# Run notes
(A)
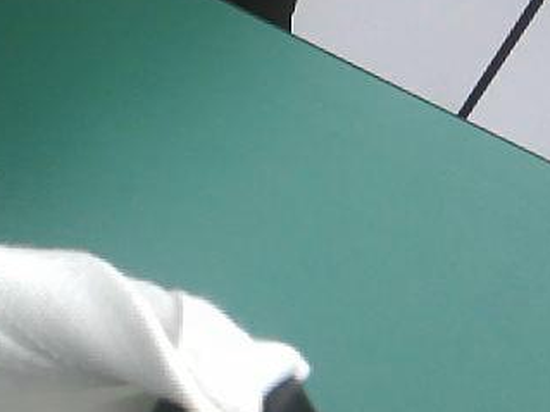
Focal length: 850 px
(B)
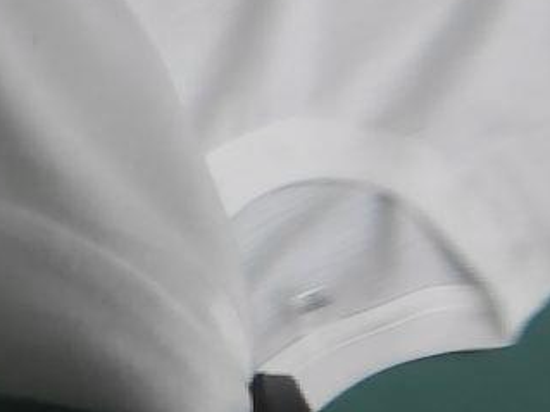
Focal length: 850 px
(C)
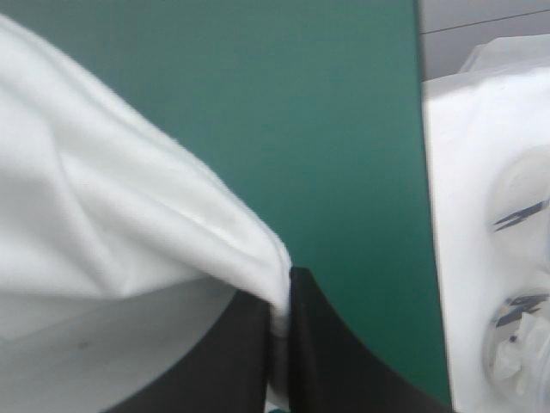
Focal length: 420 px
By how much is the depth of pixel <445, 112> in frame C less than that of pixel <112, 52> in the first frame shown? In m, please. 0.157
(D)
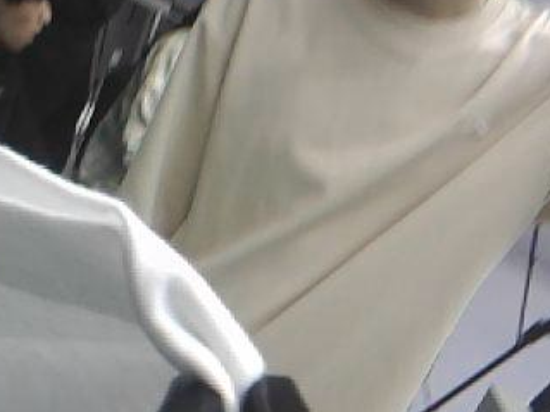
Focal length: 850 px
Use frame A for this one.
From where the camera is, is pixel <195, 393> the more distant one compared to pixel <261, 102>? Nope.
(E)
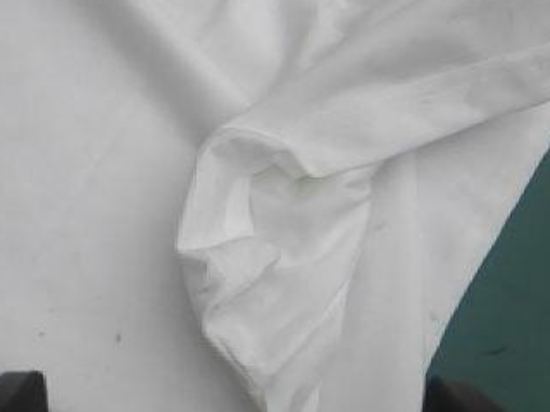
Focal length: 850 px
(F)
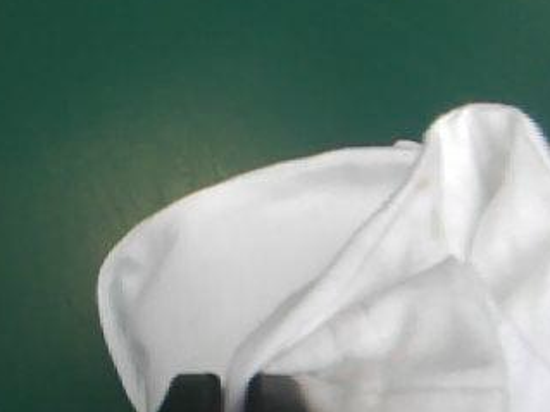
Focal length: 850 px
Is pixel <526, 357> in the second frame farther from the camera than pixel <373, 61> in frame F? Yep.
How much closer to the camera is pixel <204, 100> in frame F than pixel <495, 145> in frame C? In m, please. 0.048
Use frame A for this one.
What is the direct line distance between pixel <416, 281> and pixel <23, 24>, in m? 0.253
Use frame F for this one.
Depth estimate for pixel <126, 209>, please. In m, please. 0.278
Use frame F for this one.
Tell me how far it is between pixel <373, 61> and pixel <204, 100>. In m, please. 0.057
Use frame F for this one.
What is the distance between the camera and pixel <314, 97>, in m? 0.274
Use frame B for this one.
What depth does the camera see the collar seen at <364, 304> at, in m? 0.324
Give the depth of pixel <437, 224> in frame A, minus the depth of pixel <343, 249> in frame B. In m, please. 0.155
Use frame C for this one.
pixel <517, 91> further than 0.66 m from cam Nope.
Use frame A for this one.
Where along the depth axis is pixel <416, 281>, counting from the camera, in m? 0.461
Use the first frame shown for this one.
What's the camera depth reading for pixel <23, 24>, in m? 0.455
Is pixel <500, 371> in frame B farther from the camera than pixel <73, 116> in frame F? Yep.
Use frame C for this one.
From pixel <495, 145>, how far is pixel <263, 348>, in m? 0.308
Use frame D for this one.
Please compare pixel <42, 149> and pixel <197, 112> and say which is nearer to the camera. pixel <197, 112>
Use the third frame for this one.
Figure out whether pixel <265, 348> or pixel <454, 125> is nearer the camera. pixel <265, 348>
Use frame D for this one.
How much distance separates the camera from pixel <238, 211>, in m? 0.864
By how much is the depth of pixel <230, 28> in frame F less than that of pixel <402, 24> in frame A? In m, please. 1.334
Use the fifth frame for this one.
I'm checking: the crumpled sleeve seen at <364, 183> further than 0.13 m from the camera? Yep.
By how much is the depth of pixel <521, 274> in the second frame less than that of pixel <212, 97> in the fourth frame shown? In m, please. 0.507
